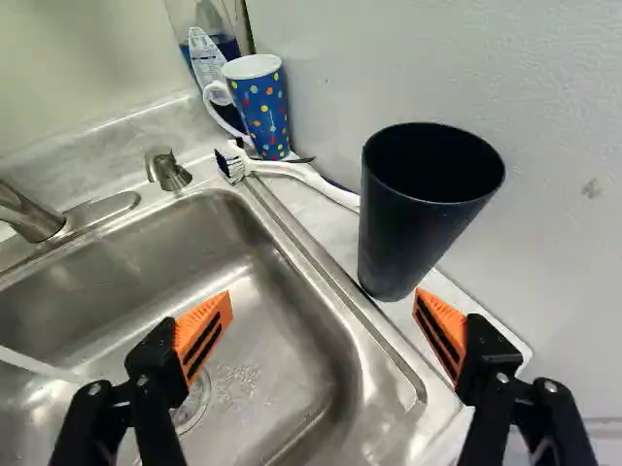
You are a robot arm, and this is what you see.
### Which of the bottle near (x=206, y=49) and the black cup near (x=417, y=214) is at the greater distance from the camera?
The bottle

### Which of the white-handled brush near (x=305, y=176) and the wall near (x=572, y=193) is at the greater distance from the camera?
The white-handled brush

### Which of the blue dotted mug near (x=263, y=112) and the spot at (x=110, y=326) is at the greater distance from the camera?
The spot at (x=110, y=326)

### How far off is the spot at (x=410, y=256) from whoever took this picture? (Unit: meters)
0.179 meters

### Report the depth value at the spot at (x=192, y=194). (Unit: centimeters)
39.8 centimeters

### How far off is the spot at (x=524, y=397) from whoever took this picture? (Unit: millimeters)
100 millimeters

